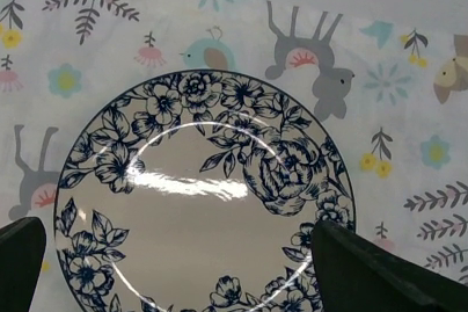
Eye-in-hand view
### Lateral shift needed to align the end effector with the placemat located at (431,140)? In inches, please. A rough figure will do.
right 8 inches

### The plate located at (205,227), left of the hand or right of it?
right

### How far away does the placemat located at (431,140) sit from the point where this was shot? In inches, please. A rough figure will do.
approx. 14 inches

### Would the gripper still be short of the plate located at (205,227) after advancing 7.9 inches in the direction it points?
no

